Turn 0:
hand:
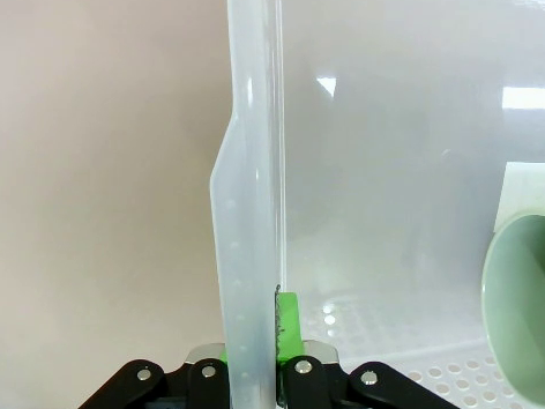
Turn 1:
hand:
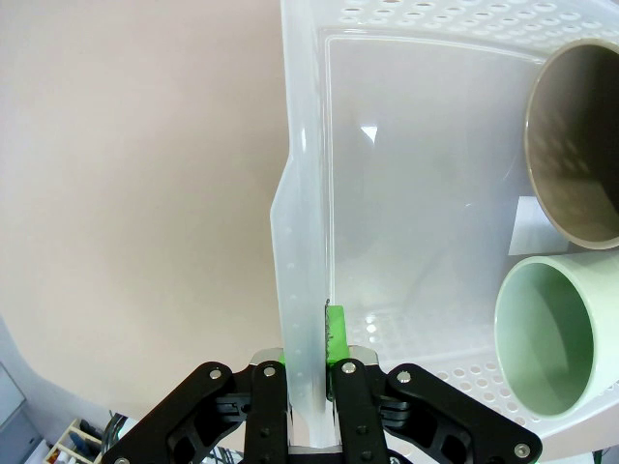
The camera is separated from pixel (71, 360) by 0.383 meters.
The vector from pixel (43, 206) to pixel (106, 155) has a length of 0.119 meters.
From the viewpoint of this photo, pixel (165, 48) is 0.199 meters away.
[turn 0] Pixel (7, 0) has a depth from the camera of 0.205 meters.
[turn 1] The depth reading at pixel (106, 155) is 0.242 meters.
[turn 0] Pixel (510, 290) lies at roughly 0.211 meters from the camera.
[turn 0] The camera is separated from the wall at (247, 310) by 0.105 meters.
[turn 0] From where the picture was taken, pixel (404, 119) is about 0.193 meters away.
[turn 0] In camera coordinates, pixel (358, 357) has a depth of 0.255 meters.
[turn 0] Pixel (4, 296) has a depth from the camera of 0.309 meters.
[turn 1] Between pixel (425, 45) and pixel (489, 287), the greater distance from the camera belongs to pixel (489, 287).
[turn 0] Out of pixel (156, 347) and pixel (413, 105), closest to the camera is pixel (413, 105).
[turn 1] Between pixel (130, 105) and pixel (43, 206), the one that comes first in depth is pixel (130, 105).
